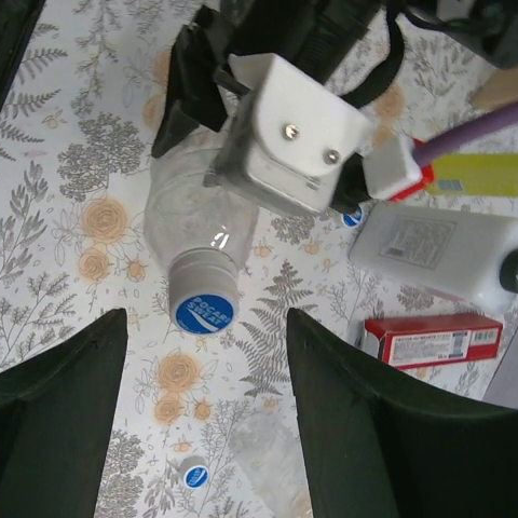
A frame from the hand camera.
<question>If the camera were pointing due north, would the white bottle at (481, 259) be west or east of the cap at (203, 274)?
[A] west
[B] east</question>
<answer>[B] east</answer>
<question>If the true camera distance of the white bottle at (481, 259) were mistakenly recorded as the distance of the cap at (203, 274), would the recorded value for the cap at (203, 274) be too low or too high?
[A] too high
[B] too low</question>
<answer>[A] too high</answer>
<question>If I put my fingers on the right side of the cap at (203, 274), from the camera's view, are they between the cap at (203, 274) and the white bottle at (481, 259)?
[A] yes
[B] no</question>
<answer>[A] yes</answer>
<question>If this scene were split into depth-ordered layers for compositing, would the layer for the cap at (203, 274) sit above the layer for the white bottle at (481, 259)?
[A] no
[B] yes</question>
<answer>[B] yes</answer>
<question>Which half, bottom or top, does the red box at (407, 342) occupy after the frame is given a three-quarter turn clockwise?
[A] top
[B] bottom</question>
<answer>[A] top</answer>
